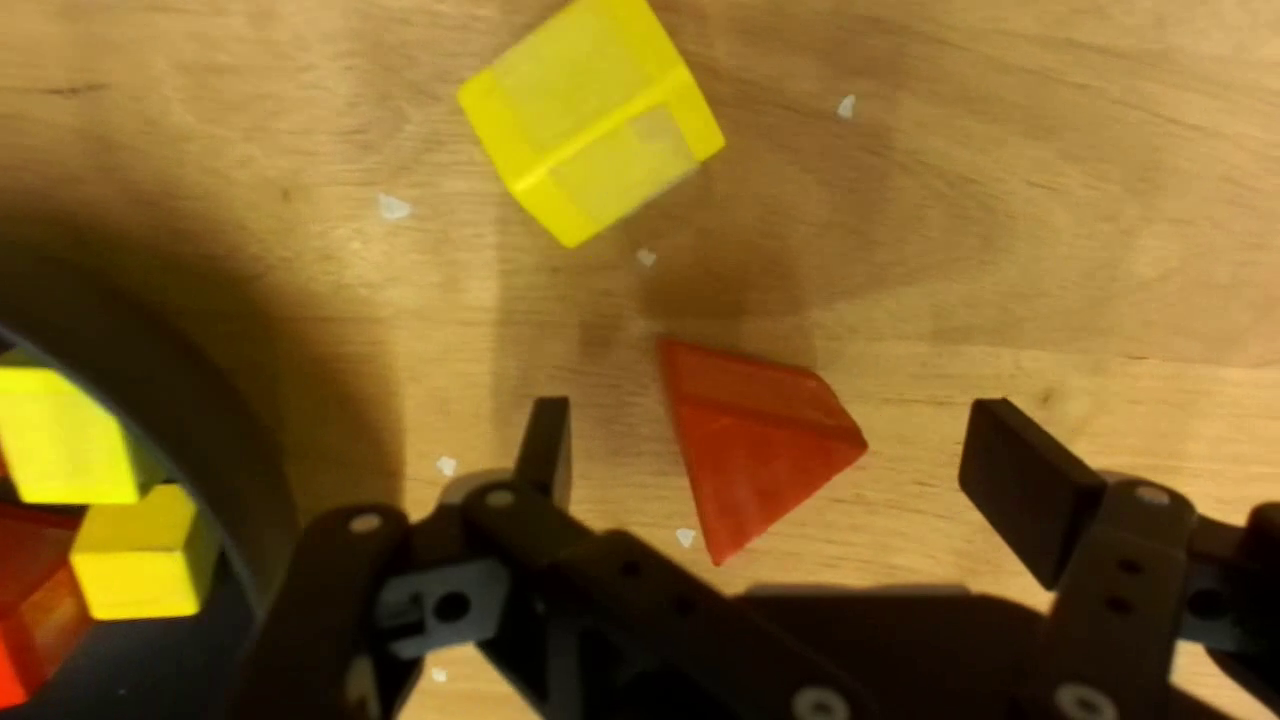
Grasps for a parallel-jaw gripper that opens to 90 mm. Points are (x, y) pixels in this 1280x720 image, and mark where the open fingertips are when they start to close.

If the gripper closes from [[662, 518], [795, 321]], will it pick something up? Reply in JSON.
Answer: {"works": true}

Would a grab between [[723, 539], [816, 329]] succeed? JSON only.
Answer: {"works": true}

